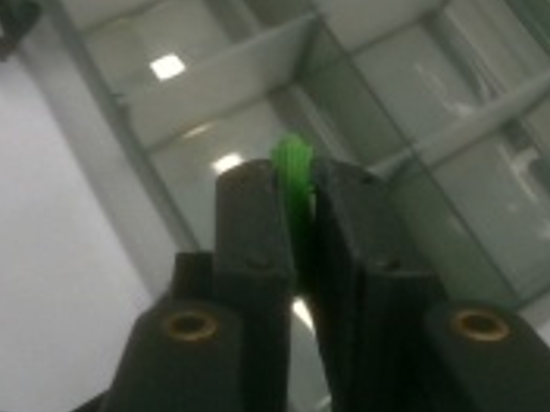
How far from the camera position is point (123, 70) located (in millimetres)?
220

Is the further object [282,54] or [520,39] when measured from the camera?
[520,39]

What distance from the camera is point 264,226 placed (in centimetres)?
8.0

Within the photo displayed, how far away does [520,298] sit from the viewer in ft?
0.579

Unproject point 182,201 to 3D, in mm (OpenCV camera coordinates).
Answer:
(-29, -2, 210)

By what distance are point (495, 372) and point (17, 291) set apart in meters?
0.163

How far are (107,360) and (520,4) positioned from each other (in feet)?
0.538

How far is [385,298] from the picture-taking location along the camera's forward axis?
0.237 ft

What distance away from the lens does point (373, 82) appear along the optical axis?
231 mm

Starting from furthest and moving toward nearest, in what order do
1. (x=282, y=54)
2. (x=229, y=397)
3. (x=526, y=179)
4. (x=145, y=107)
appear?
1. (x=526, y=179)
2. (x=282, y=54)
3. (x=145, y=107)
4. (x=229, y=397)

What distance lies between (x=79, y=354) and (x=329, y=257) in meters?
0.131

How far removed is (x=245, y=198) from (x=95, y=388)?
0.127 m

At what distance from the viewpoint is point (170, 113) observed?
0.639ft

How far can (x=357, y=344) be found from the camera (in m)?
0.074

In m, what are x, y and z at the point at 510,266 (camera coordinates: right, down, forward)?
(0.073, 0.019, 0.219)

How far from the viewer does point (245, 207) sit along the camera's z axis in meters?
0.084

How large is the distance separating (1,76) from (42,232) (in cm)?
5.5

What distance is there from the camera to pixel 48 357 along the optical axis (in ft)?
0.629

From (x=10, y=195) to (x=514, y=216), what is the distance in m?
0.159

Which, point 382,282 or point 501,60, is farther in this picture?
point 501,60

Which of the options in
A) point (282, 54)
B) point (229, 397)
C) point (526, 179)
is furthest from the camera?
point (526, 179)

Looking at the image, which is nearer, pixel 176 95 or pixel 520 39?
pixel 176 95

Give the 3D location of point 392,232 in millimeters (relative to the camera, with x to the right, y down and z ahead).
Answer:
(13, 3, 79)
